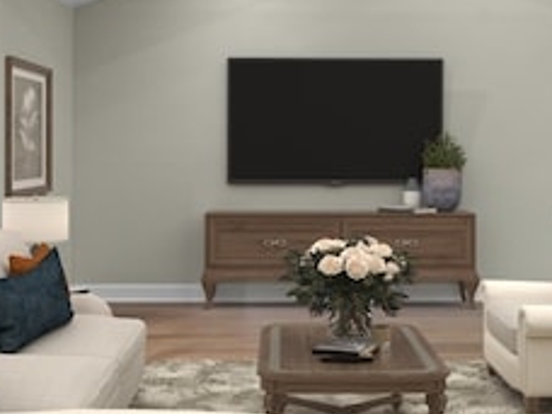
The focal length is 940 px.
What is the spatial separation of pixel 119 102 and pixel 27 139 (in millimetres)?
1352

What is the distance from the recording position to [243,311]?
7661 mm

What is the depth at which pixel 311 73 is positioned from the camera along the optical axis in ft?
26.2

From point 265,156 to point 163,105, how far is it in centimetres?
98

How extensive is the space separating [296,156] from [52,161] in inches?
80.0

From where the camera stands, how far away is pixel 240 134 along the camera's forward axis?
8.05 m

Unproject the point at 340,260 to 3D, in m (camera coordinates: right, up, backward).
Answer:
(0.27, -0.22, -3.94)

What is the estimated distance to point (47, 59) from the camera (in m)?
7.35

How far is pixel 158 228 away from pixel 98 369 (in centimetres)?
434

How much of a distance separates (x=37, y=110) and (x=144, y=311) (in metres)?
1.83

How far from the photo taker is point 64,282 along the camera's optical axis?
191 inches

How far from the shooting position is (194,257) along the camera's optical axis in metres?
8.19

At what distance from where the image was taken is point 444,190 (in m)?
7.65

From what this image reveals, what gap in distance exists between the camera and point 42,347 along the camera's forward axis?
14.0ft

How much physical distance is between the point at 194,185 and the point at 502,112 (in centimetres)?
272

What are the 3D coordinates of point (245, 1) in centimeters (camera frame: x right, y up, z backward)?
(-26, 177, -799)

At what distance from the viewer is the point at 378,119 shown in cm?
799

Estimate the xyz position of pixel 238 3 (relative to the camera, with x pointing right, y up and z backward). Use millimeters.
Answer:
(-320, 1753, -7995)
